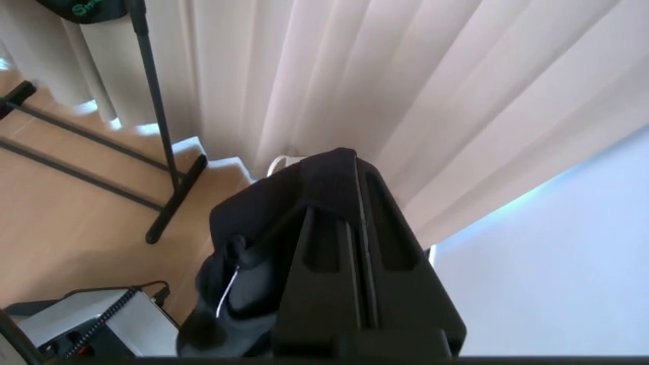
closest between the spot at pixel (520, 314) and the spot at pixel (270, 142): the spot at pixel (520, 314)
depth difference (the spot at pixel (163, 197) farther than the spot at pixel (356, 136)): 25 cm
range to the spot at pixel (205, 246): 123 cm
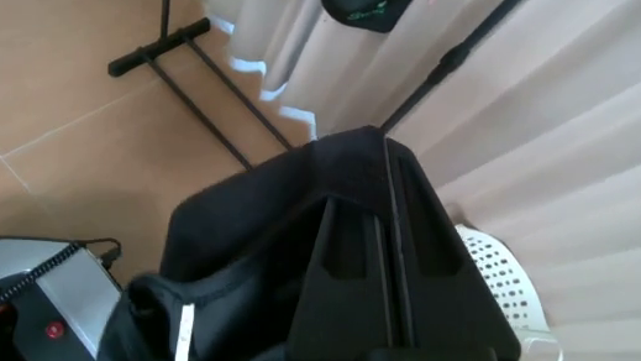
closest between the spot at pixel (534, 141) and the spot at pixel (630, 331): the spot at pixel (534, 141)
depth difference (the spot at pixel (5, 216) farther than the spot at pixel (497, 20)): 52 cm
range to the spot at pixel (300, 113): 154 cm
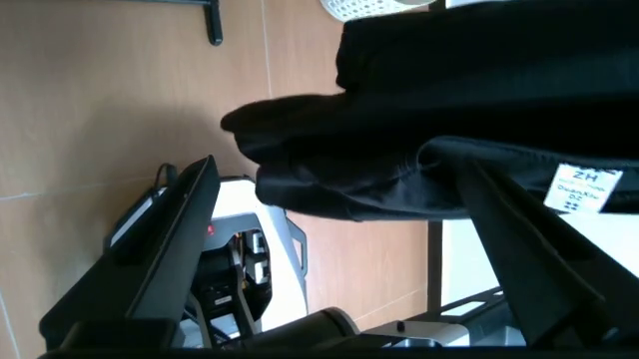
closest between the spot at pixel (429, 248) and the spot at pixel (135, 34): the spot at pixel (135, 34)
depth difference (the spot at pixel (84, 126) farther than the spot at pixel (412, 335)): 54 cm
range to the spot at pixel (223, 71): 110 cm
